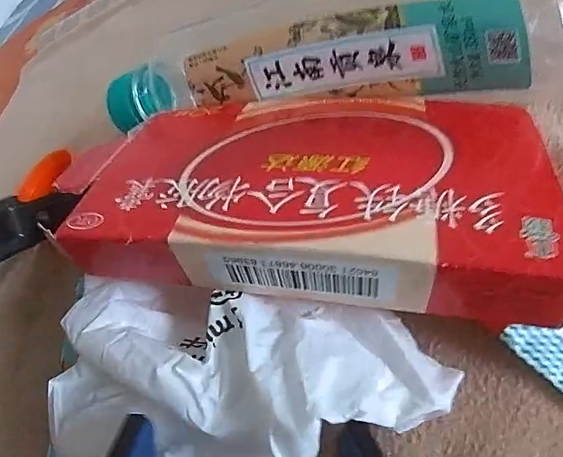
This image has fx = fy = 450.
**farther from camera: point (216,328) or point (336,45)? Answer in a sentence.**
Checking point (216,328) against point (336,45), the farther from the camera turns out to be point (336,45).

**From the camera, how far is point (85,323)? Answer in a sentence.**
The distance from the camera to point (85,323) comes out to 12.2 cm.

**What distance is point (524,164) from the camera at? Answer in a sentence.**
From the lens, point (524,164) is about 11.0 cm away.

